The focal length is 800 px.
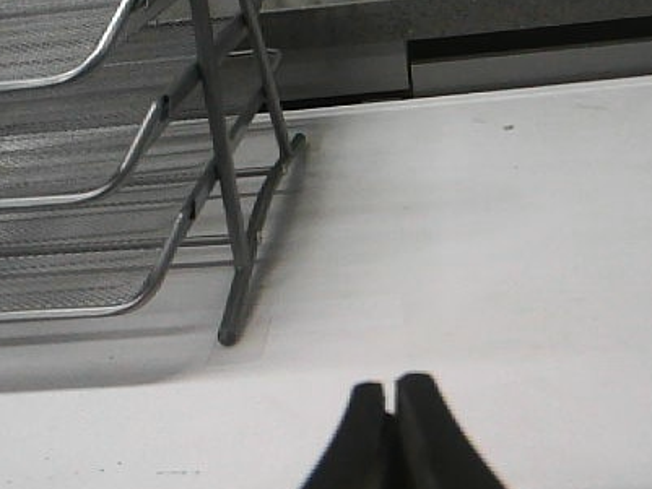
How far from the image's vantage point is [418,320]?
443 mm

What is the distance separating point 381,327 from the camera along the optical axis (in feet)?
1.458

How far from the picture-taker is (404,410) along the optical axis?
102 mm

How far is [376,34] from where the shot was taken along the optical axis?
71.3 centimetres

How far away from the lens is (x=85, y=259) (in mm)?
545

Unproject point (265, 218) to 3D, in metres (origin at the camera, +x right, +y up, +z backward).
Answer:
(-0.040, 0.018, -0.542)

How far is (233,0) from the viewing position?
0.567 meters

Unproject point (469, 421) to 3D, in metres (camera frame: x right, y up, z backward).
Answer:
(0.066, -0.082, -0.370)

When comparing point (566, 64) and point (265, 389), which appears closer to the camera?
point (265, 389)

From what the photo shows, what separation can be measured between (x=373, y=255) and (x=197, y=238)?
0.124 meters

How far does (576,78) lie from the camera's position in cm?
71.8

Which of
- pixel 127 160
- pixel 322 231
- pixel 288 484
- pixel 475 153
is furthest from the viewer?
pixel 475 153

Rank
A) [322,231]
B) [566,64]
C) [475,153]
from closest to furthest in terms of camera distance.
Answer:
[322,231], [475,153], [566,64]

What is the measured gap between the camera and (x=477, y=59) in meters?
0.723

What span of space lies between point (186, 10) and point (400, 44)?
0.875 feet

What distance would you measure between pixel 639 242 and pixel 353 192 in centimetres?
20.9

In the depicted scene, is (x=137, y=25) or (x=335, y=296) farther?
(x=335, y=296)

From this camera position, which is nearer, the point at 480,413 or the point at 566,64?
the point at 480,413

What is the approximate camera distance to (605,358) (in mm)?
391

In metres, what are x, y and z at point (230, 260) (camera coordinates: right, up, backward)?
(-0.062, -0.011, -0.530)

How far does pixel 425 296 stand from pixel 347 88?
33.7 centimetres

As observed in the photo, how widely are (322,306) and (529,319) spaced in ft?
0.392

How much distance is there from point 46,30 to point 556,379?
0.341 metres
